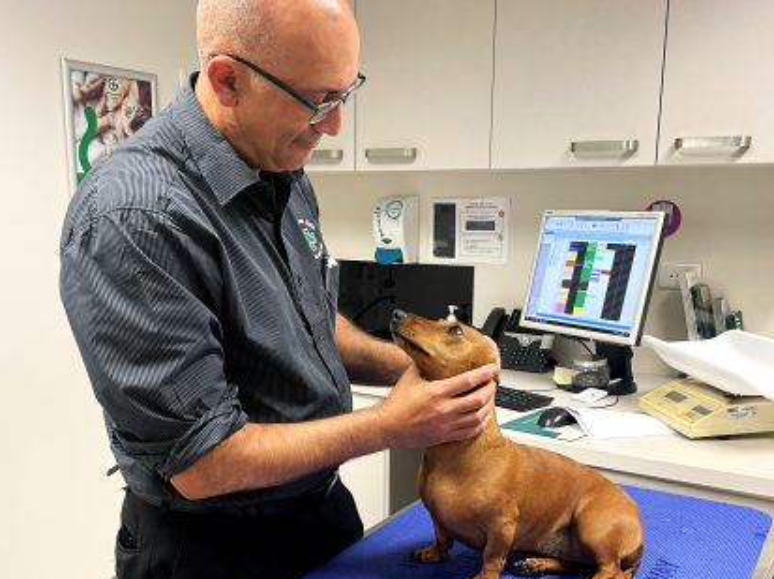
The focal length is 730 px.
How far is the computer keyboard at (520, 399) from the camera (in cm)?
189.2
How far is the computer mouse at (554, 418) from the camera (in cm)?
170.8
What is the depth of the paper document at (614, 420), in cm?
168.2
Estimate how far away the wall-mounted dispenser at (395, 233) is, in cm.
256.2
